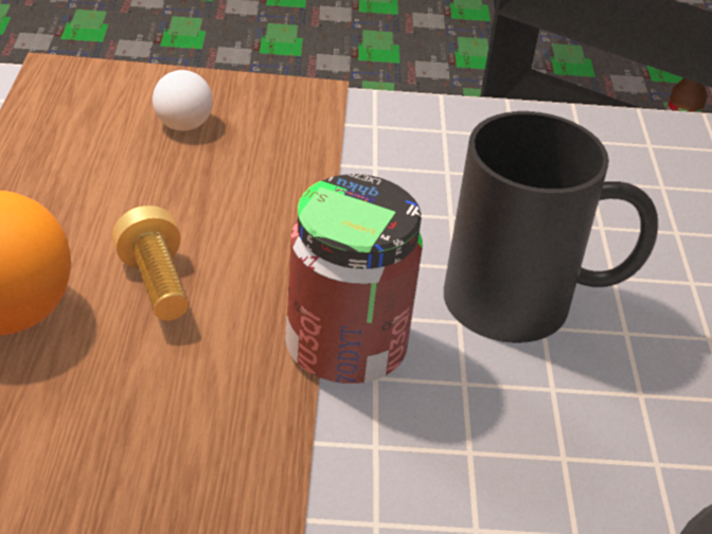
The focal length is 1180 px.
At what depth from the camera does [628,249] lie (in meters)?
0.744

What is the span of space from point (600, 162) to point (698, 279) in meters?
0.138

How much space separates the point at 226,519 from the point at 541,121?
27.9 cm

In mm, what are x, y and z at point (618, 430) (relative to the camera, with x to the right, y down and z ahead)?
(139, 87, 627)

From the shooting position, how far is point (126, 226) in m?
0.668

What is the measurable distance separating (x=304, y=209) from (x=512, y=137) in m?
0.144

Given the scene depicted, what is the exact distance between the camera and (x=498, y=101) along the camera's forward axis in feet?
2.834

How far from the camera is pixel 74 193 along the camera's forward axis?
0.741m

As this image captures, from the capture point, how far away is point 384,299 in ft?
1.942

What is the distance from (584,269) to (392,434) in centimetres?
15.6

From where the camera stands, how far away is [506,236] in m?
0.624

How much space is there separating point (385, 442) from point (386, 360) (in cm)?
4.4

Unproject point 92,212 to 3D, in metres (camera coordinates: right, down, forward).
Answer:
(-0.164, -0.034, 0.728)

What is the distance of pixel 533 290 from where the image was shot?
646mm

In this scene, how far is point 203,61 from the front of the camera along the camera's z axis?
252.2 cm

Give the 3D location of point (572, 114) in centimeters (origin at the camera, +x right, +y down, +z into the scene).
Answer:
(15.7, -11.0, 85.7)

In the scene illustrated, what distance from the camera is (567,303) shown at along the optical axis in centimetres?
67.2

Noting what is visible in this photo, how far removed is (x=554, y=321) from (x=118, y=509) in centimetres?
26.6
